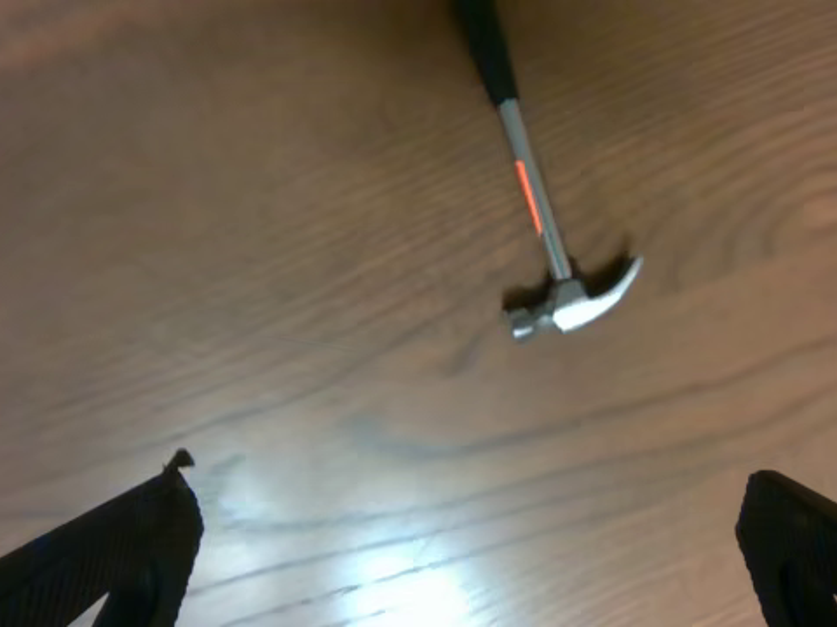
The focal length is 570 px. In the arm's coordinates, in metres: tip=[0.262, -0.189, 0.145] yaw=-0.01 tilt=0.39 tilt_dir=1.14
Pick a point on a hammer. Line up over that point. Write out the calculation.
Hammer: at (567, 307)
Where the gripper would land: (406, 361)
Gap right in the picture: about 0.068 m
Gap up in the picture: about 0.026 m
Picture right, in the arm's axes = (cos(yaw), sin(yaw)) = (cos(-0.01), sin(-0.01)) = (1.000, -0.010)
Picture up, in the arm's axes = (-sin(yaw), cos(yaw)) = (0.010, 1.000)
Move = gap right * picture right + gap up * picture up = 0.068 * (1.000, -0.010) + 0.026 * (0.010, 1.000) = (0.068, 0.025) m
Target = tip + move = (0.262, -0.189) + (0.068, 0.025) = (0.330, -0.164) m
Length of the move = sqrt(0.068^2 + 0.025^2) = 0.072 m
Lined up already (within 0.02 m)? 0.072 >= 0.02, so no
